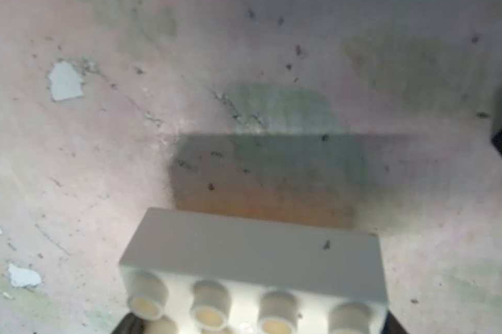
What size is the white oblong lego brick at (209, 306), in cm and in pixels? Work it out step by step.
Physical size ≈ 1.0 cm
Opposite edges: (207, 330), (213, 282)
Apparent size = √((213 − 207)² + (330 − 282)²) = 48 px
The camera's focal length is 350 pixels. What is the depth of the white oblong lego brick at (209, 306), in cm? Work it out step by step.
Depth = focal length × physical size / apparent size = 350 × 1.0 / 48 = 7.3 cm
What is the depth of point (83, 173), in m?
0.112
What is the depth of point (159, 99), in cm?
9.5
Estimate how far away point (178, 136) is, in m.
0.100
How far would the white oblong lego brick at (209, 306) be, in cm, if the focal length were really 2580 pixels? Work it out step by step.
Depth = focal length × physical size / apparent size = 2580 × 1.0 / 48 = 53.8 cm
